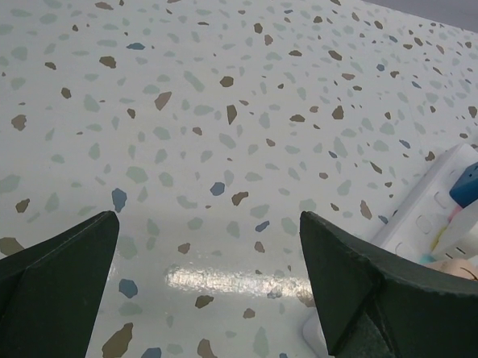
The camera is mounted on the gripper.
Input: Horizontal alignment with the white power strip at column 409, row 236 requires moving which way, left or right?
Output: Right.
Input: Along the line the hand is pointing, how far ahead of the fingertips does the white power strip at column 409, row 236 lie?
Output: 0.061 metres or so.
